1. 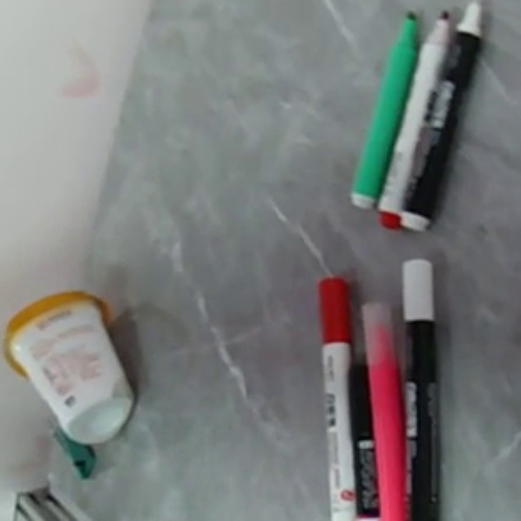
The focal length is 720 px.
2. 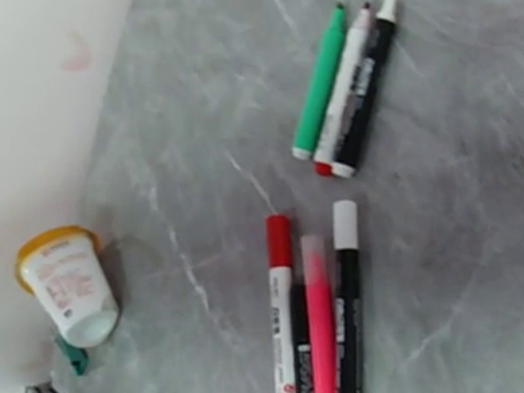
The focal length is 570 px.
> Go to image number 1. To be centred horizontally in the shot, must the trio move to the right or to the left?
left
